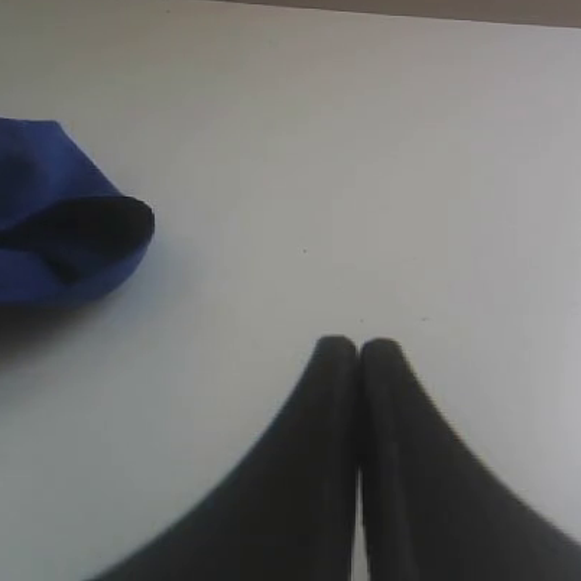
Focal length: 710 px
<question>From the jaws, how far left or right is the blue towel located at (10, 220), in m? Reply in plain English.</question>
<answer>Seen from the wrist camera, the blue towel located at (10, 220) is offset from the fingertips by 0.181 metres to the left.</answer>
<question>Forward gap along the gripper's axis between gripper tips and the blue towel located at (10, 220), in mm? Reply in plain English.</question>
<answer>Looking down the gripper's axis, the fingertips are behind the blue towel located at (10, 220) by 258 millimetres.</answer>
